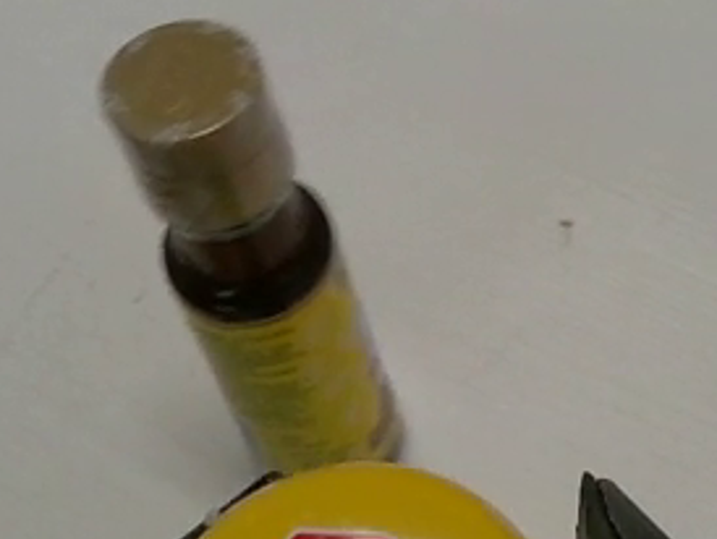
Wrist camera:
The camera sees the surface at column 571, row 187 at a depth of 345 mm.
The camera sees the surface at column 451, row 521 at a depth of 86 mm.
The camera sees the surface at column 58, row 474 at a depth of 312 mm.
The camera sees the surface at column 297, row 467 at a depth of 268 mm.
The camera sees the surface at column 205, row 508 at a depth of 299 mm.
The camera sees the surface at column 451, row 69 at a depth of 382 mm.
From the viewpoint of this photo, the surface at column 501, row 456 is 295 mm away.
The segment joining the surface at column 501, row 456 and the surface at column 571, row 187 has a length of 101 mm.
